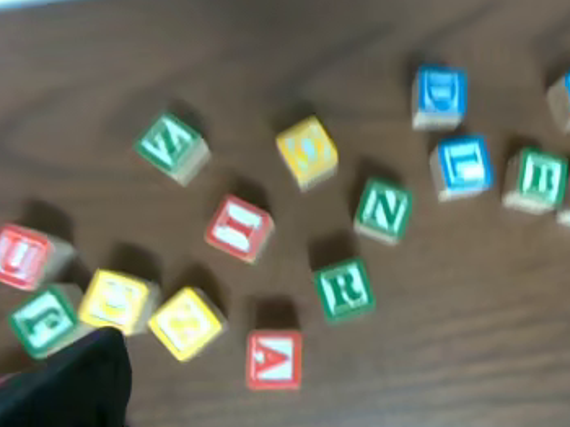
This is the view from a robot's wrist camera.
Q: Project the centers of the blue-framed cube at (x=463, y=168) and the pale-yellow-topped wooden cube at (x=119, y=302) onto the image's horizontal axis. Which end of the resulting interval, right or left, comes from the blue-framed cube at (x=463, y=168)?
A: Right
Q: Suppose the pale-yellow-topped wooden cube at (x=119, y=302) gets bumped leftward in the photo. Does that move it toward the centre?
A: No
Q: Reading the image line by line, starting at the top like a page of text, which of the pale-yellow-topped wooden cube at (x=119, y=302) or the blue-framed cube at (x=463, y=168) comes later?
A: The pale-yellow-topped wooden cube
